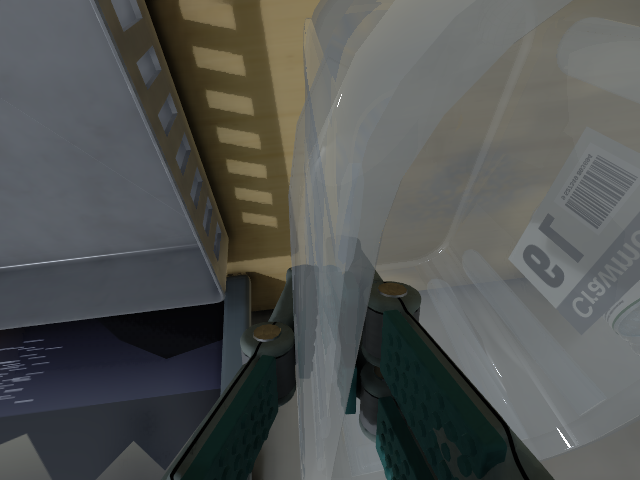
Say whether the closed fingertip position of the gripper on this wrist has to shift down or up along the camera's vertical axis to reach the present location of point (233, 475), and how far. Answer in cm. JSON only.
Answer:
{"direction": "down", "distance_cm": 2.2}

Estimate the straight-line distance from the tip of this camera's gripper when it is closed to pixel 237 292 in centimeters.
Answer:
19.7

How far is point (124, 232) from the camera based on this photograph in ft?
0.89

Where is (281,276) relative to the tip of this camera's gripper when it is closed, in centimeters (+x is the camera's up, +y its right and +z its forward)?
(-1.2, -4.1, 20.5)

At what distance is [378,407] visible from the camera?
0.09 m

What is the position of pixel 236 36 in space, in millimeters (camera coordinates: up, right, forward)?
(117, -48, 191)

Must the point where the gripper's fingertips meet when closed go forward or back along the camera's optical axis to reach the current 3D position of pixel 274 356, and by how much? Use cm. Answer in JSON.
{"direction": "back", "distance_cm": 4.2}

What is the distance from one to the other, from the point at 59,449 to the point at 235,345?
14.7 cm

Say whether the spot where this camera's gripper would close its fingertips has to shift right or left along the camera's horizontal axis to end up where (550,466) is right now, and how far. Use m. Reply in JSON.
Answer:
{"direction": "right", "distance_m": 0.171}

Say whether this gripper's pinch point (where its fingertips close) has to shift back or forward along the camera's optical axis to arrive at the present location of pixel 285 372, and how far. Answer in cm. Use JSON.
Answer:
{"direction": "back", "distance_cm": 3.8}

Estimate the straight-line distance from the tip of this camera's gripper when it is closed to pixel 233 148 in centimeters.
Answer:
15.4

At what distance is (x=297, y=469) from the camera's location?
26.1cm

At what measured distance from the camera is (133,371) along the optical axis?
0.921 feet

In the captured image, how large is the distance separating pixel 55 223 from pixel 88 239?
25 mm

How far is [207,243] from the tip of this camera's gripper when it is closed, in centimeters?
12.2

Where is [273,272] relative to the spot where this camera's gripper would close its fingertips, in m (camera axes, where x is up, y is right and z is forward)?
(-0.008, -0.048, 0.200)

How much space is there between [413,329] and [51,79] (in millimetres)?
241

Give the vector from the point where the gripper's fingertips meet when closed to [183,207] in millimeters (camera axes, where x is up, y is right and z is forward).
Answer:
(43, -80, 61)

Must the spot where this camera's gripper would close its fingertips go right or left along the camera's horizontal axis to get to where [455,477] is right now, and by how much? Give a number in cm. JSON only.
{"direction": "right", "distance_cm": 1.9}

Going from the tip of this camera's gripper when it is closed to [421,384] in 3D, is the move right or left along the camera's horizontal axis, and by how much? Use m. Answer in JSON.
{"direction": "right", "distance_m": 0.017}
